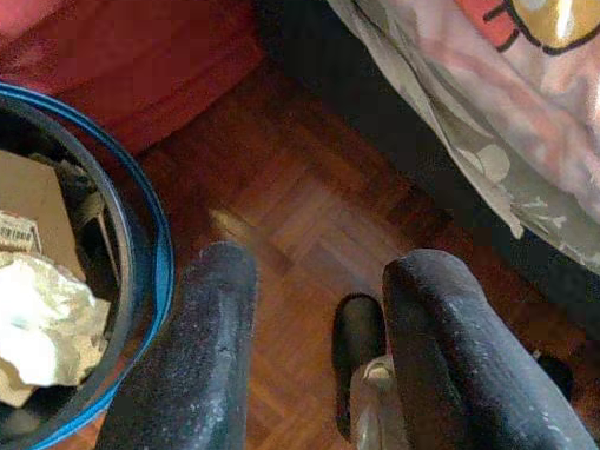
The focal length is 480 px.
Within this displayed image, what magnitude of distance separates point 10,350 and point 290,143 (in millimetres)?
414

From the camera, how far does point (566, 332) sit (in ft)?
2.131

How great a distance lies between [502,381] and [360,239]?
59.3 centimetres

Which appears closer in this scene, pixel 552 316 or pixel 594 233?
pixel 594 233

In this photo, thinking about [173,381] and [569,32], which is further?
[569,32]

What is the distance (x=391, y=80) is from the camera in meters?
0.409

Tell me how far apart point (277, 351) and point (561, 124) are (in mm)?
458

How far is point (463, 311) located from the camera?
0.070 m

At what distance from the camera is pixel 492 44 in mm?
274

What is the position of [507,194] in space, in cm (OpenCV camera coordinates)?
(18.5, -2.7, 42.8)

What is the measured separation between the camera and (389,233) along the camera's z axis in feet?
2.138

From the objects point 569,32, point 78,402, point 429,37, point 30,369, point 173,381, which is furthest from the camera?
point 30,369

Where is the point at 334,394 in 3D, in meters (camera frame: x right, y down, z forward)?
(0.046, 0.229, 0.633)

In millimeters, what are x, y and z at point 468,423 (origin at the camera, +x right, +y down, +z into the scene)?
(22, 26, 60)

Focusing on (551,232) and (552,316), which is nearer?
(551,232)

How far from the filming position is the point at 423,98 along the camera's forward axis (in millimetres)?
389

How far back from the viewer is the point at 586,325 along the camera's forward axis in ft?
1.913

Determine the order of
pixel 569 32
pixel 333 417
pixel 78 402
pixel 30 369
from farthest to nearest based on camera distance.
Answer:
1. pixel 333 417
2. pixel 30 369
3. pixel 78 402
4. pixel 569 32

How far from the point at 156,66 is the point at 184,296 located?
455 millimetres

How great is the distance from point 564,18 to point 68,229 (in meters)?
0.405

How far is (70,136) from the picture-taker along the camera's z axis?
37.2 centimetres

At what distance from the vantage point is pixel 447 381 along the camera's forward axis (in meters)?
0.068

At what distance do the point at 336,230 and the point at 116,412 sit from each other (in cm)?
59.4
